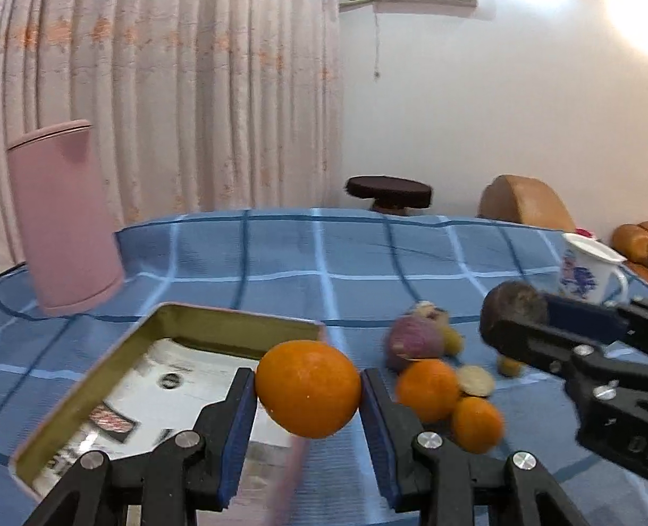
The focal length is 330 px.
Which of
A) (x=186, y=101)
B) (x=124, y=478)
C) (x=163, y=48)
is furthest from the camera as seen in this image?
(x=186, y=101)

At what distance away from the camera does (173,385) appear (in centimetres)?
22.7

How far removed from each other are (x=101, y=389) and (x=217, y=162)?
1.35m

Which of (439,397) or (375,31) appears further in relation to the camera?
(375,31)

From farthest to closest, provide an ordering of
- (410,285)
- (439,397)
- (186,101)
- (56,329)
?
1. (186,101)
2. (410,285)
3. (56,329)
4. (439,397)

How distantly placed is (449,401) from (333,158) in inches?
99.07

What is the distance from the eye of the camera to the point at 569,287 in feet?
1.17

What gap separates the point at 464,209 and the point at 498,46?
1.43 meters

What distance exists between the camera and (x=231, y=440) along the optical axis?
0.07 m

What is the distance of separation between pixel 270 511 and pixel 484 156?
2.71 metres

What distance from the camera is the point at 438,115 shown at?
2.31 meters

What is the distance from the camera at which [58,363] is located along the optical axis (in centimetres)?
22.5

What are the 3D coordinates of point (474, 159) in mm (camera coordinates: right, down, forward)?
(1206, -843, 2333)

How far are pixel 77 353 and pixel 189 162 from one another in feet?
3.92

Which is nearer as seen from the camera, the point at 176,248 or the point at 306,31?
the point at 176,248

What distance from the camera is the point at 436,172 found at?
2.49 meters

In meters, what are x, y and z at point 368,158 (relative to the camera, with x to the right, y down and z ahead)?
(0.371, -0.876, 2.618)

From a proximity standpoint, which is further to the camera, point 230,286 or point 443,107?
point 443,107

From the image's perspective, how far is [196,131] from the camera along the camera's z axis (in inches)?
50.05

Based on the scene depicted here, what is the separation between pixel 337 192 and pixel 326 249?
231.1 cm

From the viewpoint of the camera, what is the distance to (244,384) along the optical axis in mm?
101

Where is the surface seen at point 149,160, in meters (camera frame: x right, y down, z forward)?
(-0.664, -0.411, 1.093)

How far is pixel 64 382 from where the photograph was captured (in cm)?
20.3
